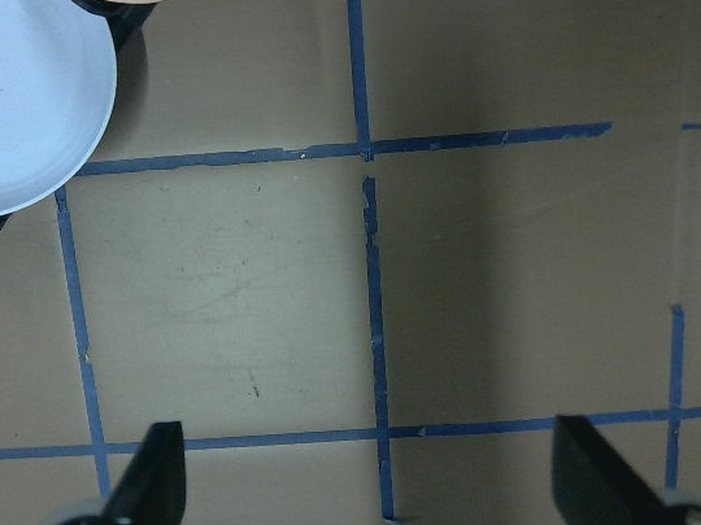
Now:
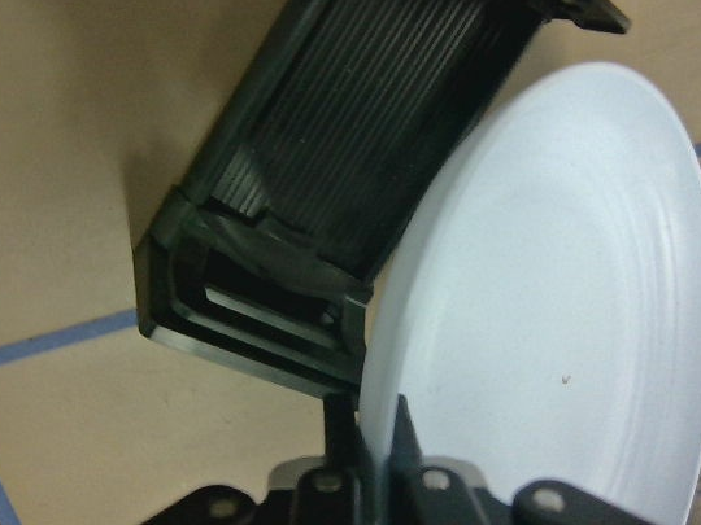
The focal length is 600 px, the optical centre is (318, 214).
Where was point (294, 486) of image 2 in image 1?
on the gripper
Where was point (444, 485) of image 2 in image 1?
on the gripper
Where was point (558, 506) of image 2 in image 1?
on the gripper
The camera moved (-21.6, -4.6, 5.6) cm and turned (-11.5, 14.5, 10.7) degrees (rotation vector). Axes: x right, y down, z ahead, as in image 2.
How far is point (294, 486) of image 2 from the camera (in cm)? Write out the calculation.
Same point in image 1: it moves with the camera, so can't triangulate
Estimated depth ≈ 11.9 cm
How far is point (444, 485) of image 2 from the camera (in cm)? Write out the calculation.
Same point in image 1: it moves with the camera, so can't triangulate
Estimated depth ≈ 11.2 cm
